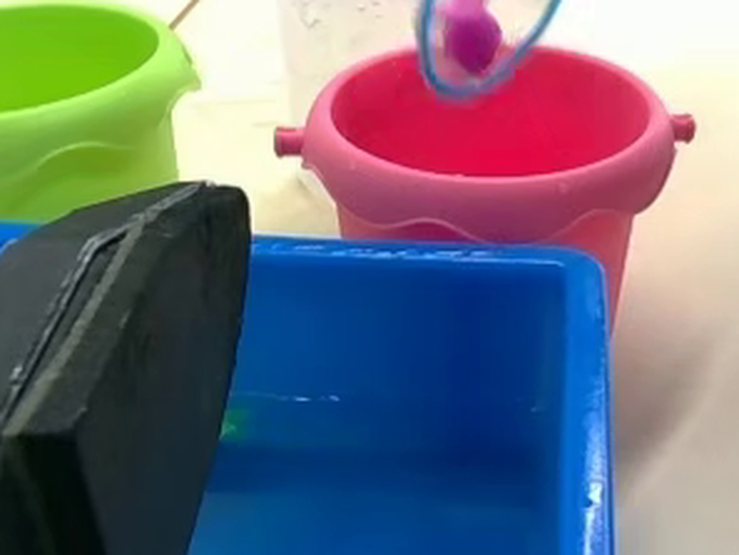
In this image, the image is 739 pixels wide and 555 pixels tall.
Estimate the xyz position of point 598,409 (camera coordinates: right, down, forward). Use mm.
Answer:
(51, 29, 211)

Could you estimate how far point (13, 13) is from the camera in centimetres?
39.1

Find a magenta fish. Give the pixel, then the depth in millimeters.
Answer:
(466, 38), 317 millimeters

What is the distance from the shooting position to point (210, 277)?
0.088 metres

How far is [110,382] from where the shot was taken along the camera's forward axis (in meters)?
0.066

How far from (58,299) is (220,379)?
0.081 feet

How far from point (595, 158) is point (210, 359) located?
263mm

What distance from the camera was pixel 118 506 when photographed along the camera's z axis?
0.067 meters

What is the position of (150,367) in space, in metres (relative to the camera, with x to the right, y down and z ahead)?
(-0.015, 0.006, 0.072)

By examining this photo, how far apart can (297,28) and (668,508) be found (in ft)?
0.787

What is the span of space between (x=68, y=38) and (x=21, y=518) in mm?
359

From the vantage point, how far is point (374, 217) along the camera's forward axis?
0.922 feet

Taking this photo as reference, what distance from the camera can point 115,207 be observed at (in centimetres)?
8.4

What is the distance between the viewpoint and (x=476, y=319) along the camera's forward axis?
0.845 ft

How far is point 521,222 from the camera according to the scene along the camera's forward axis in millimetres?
266
